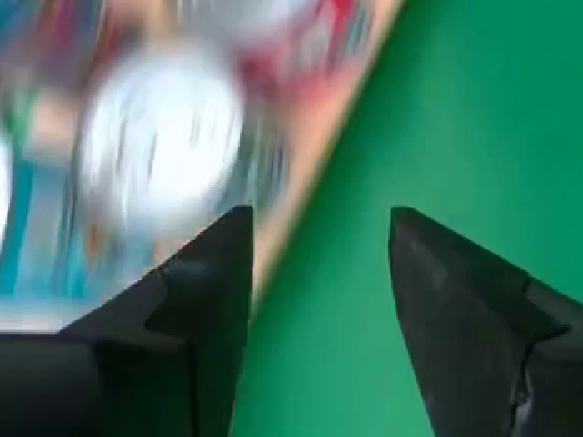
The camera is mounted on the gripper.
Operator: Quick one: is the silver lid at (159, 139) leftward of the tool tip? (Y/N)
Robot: Y
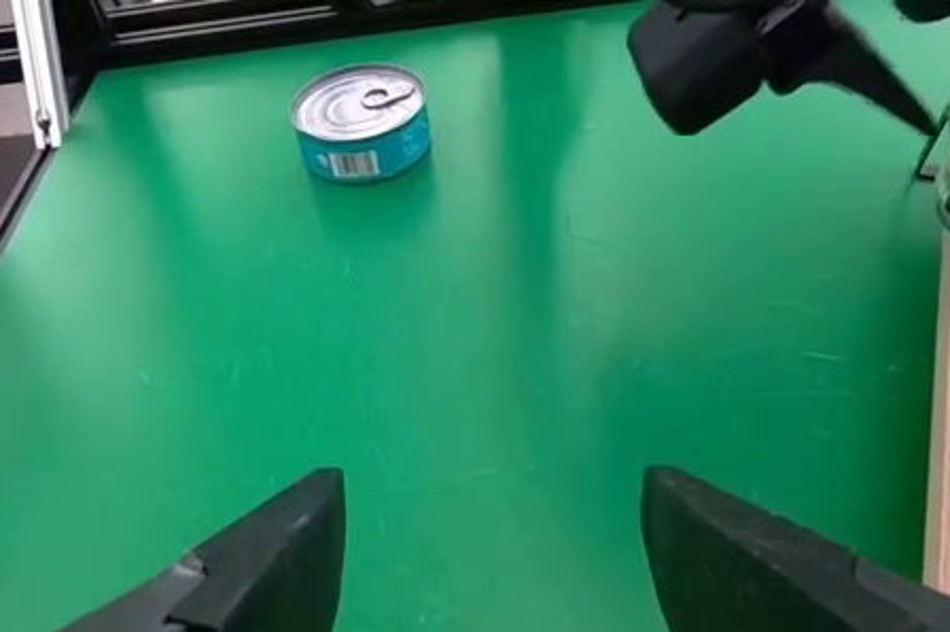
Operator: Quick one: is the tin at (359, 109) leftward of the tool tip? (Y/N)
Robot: Y
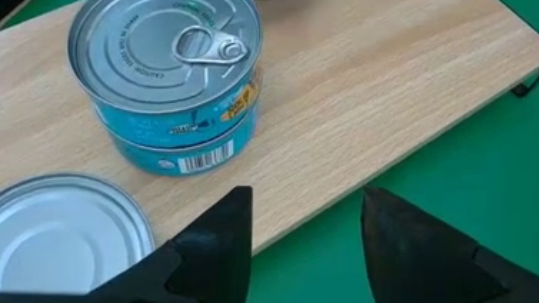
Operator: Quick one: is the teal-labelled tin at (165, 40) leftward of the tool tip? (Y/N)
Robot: Y
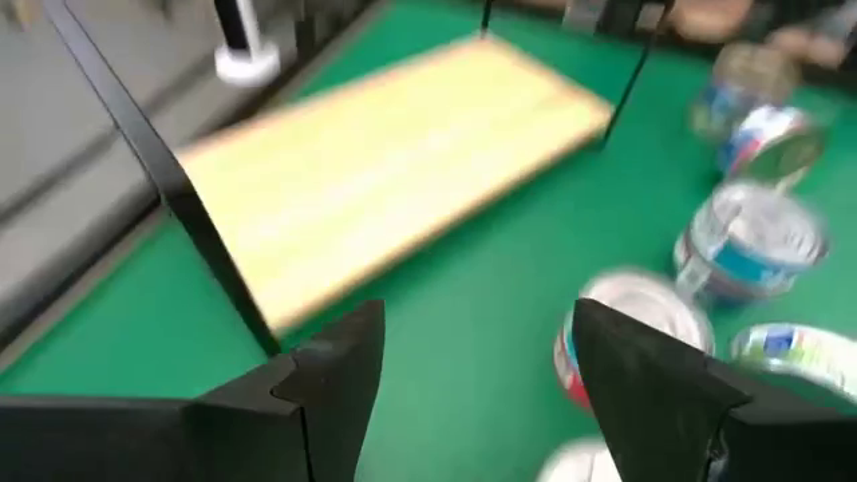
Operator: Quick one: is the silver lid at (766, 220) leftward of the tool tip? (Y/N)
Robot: N
